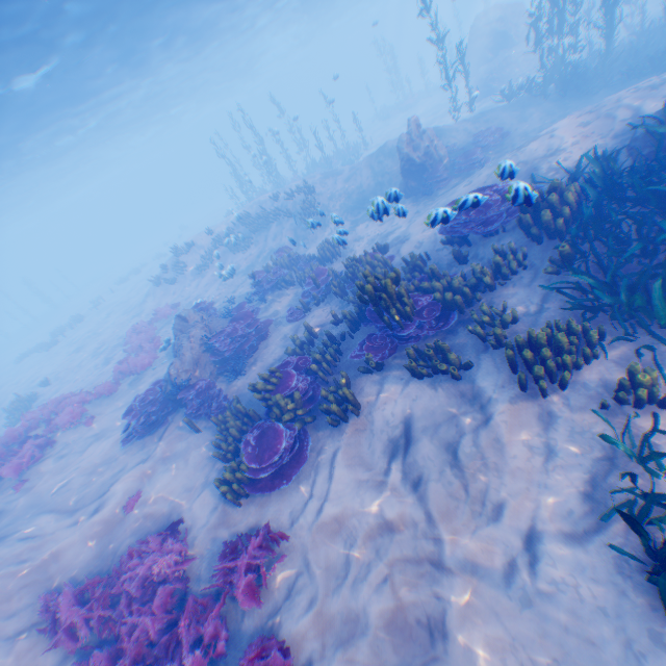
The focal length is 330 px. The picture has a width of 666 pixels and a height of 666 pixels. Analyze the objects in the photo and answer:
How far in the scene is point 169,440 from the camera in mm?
9961

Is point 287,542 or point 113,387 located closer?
point 287,542

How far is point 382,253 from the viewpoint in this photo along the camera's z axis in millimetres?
11586

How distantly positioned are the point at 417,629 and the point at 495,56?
3242 cm

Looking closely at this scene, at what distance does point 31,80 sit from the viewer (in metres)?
17.3

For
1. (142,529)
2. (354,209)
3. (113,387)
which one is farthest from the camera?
(354,209)

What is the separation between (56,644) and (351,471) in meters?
5.99

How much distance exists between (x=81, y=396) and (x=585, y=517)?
54.0ft

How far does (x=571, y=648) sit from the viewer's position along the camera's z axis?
361 cm

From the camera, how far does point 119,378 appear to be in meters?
15.2

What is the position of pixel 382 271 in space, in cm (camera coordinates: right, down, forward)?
(143, -179, 964)

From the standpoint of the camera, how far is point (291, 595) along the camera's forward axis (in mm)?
5309

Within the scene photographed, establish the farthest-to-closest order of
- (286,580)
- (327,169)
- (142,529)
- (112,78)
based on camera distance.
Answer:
(327,169) → (112,78) → (142,529) → (286,580)

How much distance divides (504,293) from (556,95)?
1523 centimetres

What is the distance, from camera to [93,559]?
7.41 metres

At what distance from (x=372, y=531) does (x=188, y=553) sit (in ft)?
13.2

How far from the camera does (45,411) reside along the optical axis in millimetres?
13461

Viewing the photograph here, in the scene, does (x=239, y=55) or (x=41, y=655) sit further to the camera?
(x=239, y=55)

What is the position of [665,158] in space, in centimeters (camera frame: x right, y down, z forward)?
(679, -356, 680)

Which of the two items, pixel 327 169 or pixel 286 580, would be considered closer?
pixel 286 580

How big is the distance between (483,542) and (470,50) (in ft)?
108

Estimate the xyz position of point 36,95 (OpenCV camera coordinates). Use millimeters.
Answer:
(-16920, -13590, 19031)

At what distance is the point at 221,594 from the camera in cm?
588
